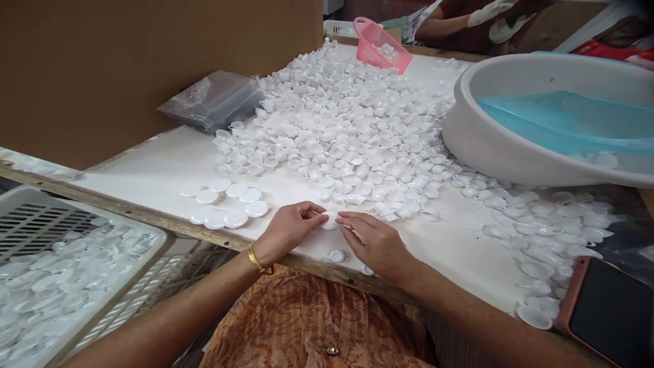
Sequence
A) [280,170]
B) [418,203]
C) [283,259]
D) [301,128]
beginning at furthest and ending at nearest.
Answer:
[301,128], [280,170], [418,203], [283,259]

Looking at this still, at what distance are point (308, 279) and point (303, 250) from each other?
94 millimetres

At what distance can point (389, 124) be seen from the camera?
406 millimetres

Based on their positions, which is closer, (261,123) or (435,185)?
(435,185)

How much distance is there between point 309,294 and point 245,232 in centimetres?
18.0

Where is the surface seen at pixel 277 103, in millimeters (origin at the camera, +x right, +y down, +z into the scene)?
(-141, -308, 477)

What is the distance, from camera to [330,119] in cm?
44.2

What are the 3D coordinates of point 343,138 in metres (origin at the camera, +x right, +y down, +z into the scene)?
(0.042, -0.138, 0.389)

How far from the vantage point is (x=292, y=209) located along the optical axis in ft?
0.790

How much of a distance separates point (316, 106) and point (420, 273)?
1.778 ft

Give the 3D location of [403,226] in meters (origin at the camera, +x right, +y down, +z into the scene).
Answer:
(0.151, 0.114, 0.312)

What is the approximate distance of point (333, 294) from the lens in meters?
0.277

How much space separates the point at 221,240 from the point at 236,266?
10.1 cm

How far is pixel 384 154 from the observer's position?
1.224 ft

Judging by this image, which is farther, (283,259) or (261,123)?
(261,123)

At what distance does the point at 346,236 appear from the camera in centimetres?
24.7

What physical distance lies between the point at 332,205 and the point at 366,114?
332 millimetres

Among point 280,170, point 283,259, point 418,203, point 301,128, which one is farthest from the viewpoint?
point 301,128

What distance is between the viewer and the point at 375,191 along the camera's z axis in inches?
12.79

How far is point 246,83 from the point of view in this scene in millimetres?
382

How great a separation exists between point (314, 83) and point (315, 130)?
0.911ft

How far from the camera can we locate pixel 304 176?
0.351 m

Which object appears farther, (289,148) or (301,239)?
(289,148)
